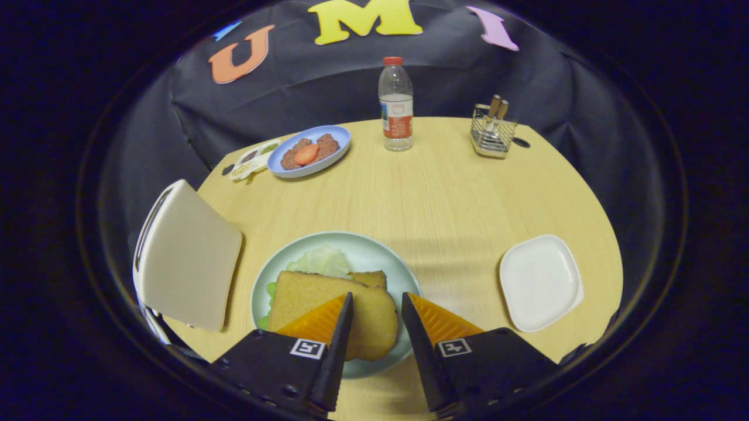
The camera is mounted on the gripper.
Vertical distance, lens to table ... 218 millimeters
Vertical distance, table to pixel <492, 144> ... 43 millimeters
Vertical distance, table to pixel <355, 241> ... 24 millimeters
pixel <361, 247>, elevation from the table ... 20 millimeters
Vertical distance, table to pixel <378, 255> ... 19 millimeters
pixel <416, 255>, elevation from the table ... 0 millimeters
